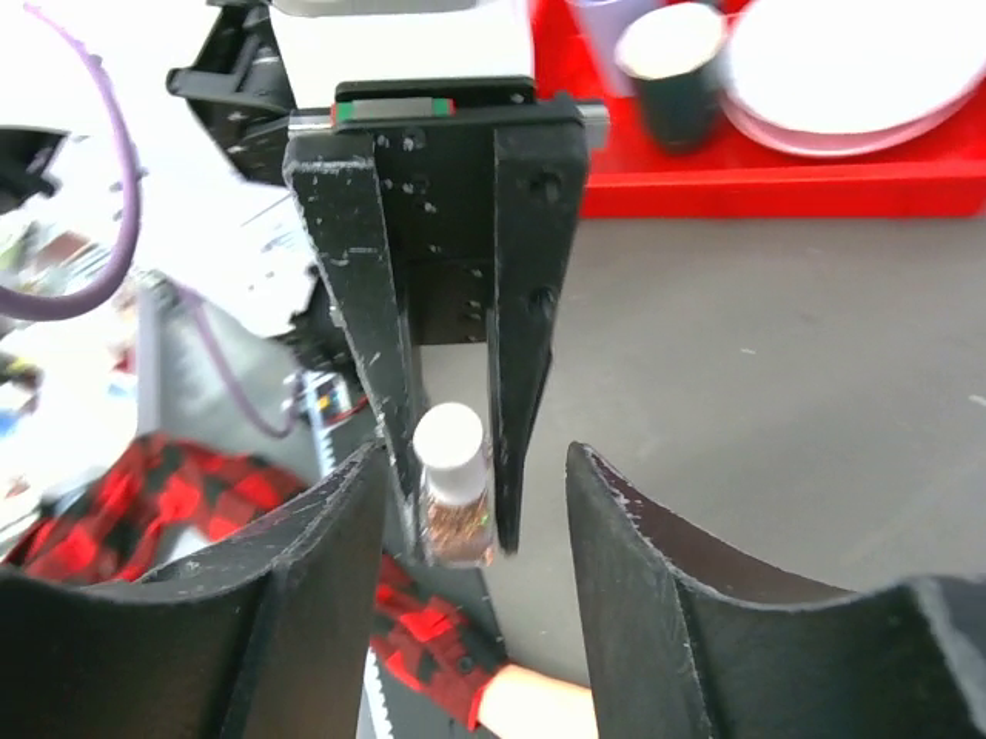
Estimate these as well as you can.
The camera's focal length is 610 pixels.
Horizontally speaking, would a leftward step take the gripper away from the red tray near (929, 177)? Yes.
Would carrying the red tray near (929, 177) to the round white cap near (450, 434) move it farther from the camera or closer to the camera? closer
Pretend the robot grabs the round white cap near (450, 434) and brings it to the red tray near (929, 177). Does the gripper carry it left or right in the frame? right
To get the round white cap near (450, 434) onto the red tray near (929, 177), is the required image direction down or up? up
